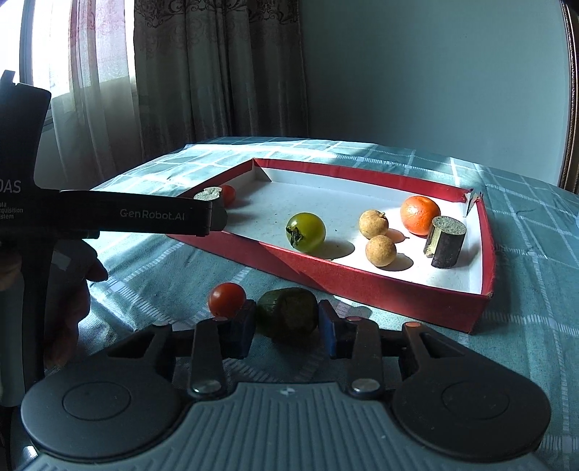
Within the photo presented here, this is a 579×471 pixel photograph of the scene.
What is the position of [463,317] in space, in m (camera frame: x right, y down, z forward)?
(0.116, 0.049, 0.145)

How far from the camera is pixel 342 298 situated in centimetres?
19.0

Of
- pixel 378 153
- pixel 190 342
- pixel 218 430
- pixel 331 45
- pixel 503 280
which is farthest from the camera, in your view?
pixel 331 45

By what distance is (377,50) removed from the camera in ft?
2.97

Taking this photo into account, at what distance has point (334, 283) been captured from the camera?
0.18 meters

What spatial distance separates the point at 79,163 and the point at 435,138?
1364 millimetres

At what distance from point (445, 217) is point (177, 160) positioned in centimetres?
57.0

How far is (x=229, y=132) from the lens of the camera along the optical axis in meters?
1.07

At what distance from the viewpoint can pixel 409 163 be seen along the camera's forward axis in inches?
18.37

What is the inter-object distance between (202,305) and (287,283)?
69mm

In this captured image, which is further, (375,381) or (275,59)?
(275,59)

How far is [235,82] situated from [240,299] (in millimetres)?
1079

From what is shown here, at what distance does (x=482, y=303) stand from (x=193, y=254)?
24.8 cm

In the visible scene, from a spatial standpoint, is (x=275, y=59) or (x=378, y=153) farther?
(x=275, y=59)

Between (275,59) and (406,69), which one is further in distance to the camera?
(275,59)

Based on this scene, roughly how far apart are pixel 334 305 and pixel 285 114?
1.28m

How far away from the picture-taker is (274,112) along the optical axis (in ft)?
3.98

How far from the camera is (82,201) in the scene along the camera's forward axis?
4.02 inches

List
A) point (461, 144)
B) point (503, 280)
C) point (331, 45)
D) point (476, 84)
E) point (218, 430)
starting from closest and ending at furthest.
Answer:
point (218, 430) < point (503, 280) < point (476, 84) < point (461, 144) < point (331, 45)

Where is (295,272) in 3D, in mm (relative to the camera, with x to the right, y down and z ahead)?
(6, 22, 200)

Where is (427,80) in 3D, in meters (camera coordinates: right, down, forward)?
(0.561, -0.648, 0.834)

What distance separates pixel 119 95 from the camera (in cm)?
73.2

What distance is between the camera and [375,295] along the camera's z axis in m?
0.17
